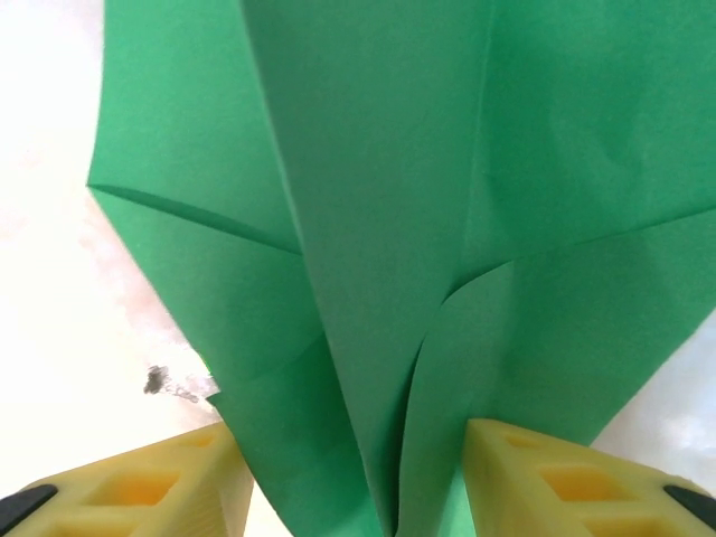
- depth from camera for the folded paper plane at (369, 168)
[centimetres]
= 6.9
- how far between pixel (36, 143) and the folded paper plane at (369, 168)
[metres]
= 0.069
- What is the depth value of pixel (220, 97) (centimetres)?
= 7.8
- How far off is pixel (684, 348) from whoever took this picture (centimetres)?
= 8.3
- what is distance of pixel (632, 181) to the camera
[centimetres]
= 7.5
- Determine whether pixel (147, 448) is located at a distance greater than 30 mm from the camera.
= yes
